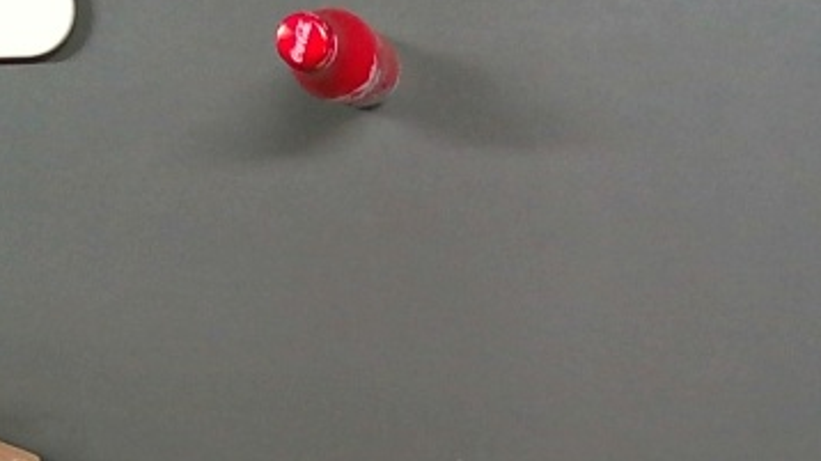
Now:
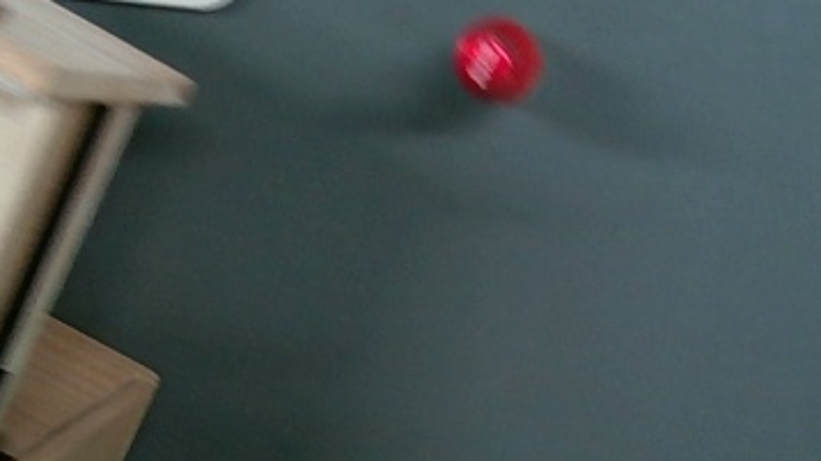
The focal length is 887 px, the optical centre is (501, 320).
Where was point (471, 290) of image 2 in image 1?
[360, 314]
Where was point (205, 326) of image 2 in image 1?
[81, 396]
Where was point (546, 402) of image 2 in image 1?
[460, 424]
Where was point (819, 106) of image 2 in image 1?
[689, 69]
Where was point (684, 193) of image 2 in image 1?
[566, 179]
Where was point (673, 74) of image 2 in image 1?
[533, 57]
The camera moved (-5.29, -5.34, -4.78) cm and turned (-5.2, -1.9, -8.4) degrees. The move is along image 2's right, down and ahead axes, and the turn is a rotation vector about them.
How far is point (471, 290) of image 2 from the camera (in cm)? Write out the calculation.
Match in image 1: (360, 314)
Lens distortion: small
Without the rotation = (360, 314) rotated by (5.2, 1.9, 8.4) degrees = (397, 215)
Shift in y = 215 - 290 = -75 px
Pixels from centre = 215 - 320 = -105 px
Depth = (focal length * move down - pixels from centre * move ahead) / shift = (887 * (-5.34) - (-105) * (-4.78)) / (-75) = (-4736.58 - 501.9) / (-75) = -5238.48 / (-75) = 69.8 cm
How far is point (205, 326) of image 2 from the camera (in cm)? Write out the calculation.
Match in image 1: (81, 396)
Lens distortion: small
Without the rotation = (81, 396) rotated by (5.2, 1.9, 8.4) degrees = (116, 256)
Shift in x = 116 - 205 = -89 px
Pixels from centre = 116 - 501 = -385 px
Depth = (focal length * move right - pixels from centre * move ahead) / shift = (887 * (-5.29) - (-385) * (-4.78)) / (-89) = (-4692.23 - 1840.3) / (-89) = -6532.53 / (-89) = 73.4 cm
